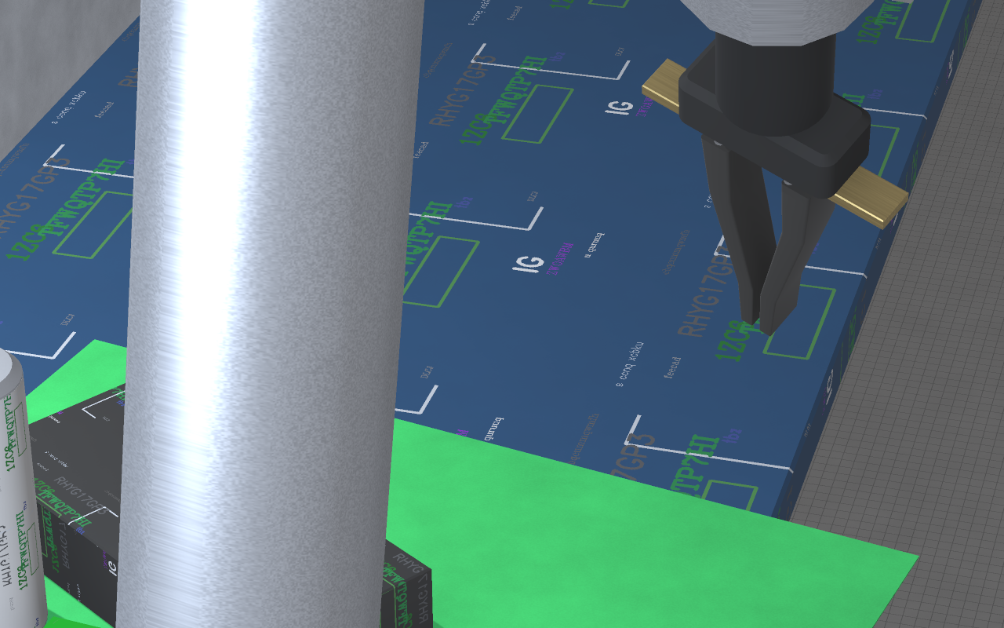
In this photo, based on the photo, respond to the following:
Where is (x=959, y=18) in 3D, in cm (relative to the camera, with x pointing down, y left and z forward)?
(-18.5, -28.6, 187.5)

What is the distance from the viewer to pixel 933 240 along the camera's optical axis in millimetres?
3537

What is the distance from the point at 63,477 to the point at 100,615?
2.65 inches

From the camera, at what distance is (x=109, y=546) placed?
4.284 feet

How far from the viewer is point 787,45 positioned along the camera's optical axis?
109.3cm

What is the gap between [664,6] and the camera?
1894mm

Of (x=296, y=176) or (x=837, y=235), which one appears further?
(x=837, y=235)

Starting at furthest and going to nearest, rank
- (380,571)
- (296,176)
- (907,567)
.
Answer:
(907,567)
(380,571)
(296,176)

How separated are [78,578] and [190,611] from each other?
494mm

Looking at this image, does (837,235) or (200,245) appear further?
(837,235)

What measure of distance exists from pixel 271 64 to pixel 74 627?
51.3cm

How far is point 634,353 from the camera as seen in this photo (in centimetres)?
152.6

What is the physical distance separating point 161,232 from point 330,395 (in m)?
0.065

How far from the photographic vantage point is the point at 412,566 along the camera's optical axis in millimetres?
1291

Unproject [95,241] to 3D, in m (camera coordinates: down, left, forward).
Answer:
(-0.040, 0.222, 1.633)

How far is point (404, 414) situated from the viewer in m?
1.477

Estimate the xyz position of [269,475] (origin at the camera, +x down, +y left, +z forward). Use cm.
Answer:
(4.5, 6.5, 83.3)

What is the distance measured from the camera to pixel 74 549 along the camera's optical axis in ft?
4.348

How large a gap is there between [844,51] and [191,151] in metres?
1.074

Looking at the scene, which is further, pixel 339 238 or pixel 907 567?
pixel 907 567

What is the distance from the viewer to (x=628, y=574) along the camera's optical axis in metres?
1.356

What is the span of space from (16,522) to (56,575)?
0.078 meters

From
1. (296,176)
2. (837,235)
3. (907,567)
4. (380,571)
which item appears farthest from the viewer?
(837,235)
